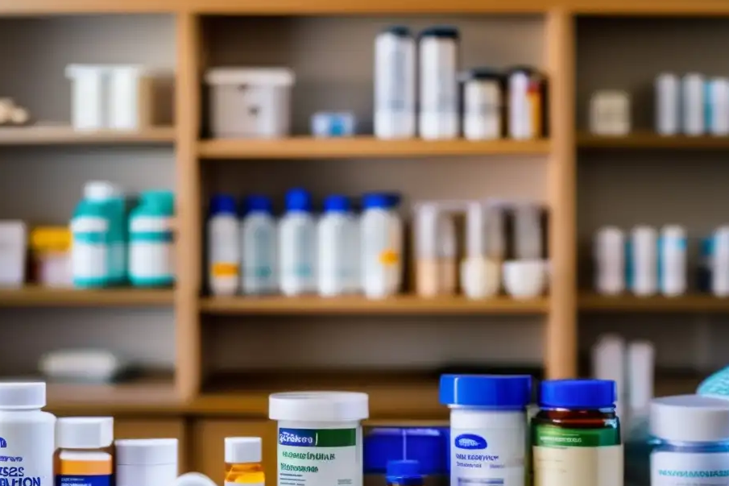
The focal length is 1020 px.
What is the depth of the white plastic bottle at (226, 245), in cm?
290.4
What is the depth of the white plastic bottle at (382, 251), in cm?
289.3
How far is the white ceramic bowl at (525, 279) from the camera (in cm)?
288.5
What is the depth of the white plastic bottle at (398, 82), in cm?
286.3
